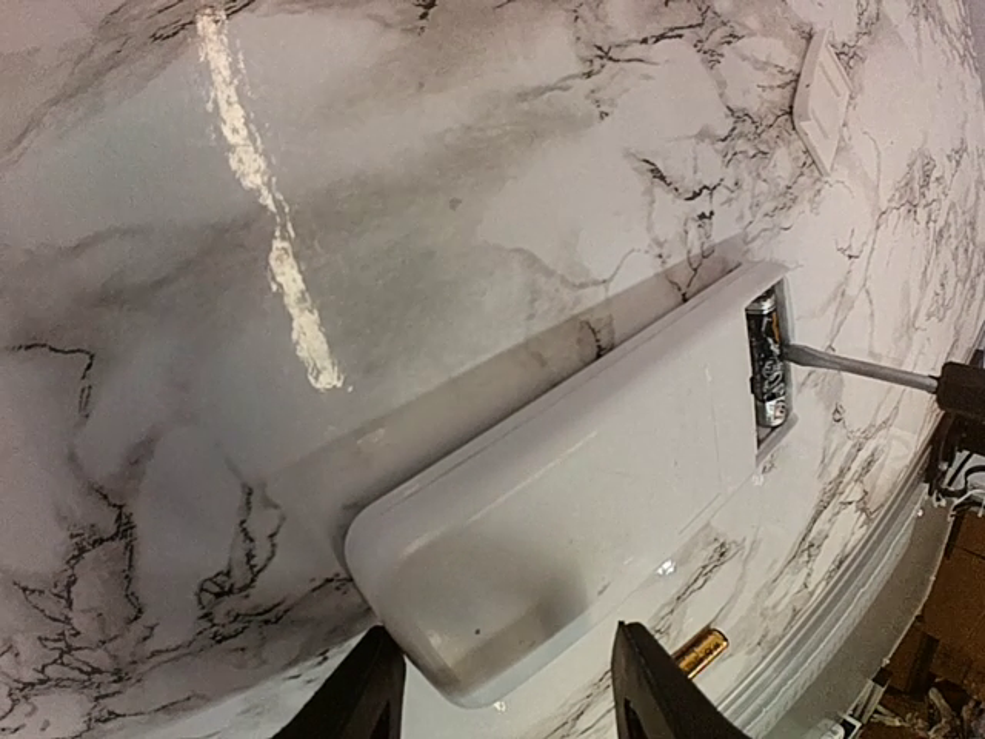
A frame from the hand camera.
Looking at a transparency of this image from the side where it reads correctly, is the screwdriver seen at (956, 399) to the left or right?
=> right
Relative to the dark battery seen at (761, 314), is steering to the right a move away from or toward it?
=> toward
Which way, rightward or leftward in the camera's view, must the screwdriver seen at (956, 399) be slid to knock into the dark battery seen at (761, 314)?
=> leftward
